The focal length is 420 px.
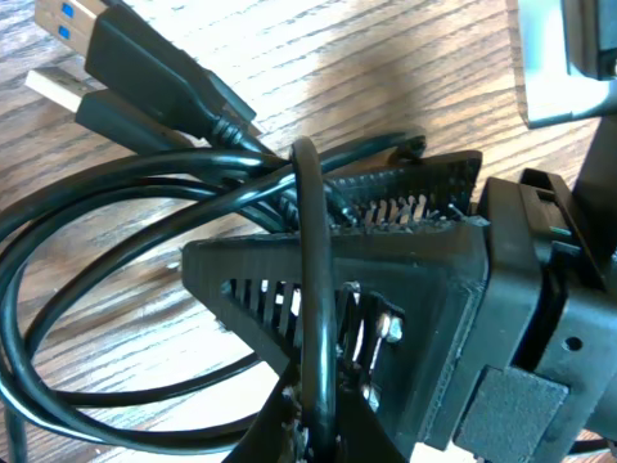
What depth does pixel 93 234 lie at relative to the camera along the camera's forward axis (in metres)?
0.157

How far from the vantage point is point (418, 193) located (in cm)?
15.8

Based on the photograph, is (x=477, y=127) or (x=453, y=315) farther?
(x=477, y=127)

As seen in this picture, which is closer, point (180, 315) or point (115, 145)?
point (115, 145)

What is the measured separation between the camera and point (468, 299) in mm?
78

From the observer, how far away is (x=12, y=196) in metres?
0.145

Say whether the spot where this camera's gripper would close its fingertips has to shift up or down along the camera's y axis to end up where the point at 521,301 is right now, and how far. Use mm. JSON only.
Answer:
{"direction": "up", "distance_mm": 21}

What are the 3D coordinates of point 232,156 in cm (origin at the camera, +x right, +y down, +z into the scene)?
(-2.0, -1.9, 10.8)

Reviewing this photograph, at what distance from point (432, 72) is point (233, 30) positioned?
0.094 metres

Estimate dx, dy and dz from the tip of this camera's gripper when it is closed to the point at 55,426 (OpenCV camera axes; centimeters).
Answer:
(-7.2, 2.0, 2.2)

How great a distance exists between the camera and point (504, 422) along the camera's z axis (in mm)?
85

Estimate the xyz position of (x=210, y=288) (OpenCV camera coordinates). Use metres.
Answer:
(-0.028, 0.016, 0.121)

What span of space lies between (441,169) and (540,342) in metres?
0.090

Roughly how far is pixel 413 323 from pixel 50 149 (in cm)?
13.4

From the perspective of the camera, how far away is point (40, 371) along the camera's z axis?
0.163m

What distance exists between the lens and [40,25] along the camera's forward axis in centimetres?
13.2

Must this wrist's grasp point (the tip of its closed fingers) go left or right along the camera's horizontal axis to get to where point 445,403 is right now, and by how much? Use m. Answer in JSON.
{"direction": "right", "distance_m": 0.026}

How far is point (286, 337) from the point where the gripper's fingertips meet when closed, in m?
0.019

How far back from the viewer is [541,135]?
0.230 meters

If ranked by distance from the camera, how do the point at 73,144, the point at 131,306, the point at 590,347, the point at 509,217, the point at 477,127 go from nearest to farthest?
the point at 590,347 → the point at 509,217 → the point at 73,144 → the point at 131,306 → the point at 477,127

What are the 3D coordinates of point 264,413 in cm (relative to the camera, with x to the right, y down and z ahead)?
(-0.7, 2.9, 6.7)

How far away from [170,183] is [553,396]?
102mm

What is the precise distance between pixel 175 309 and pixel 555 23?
0.160 m

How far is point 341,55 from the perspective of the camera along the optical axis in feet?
0.576

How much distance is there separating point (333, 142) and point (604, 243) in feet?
0.373

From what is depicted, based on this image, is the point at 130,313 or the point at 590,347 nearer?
the point at 590,347

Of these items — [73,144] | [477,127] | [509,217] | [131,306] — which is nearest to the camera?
[509,217]
